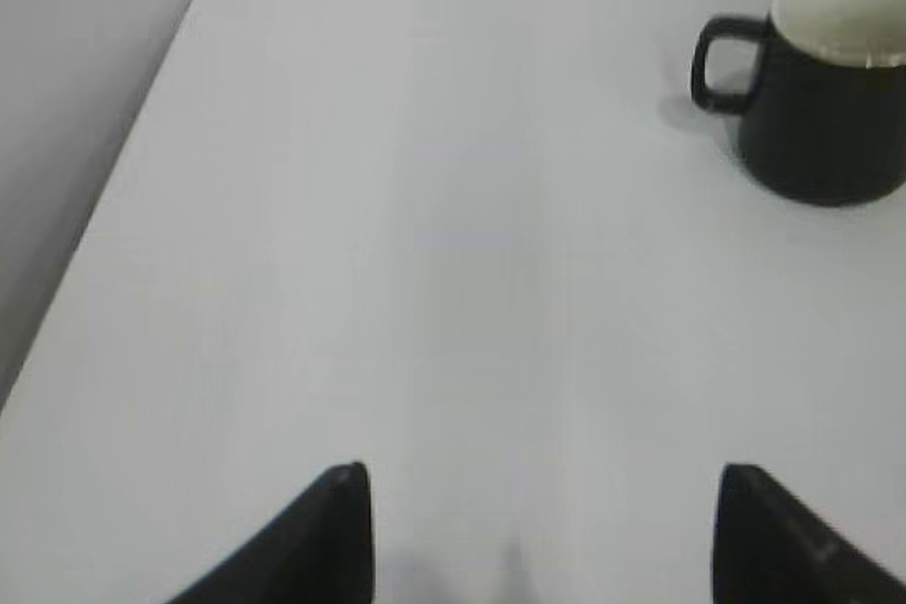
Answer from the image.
tool tip to the black cup at (855, 39) along axis (mm): 329
wrist-cam fingertip alignment to the black cup at (855, 39) (mm; use signs: + is right and down): +160, -52
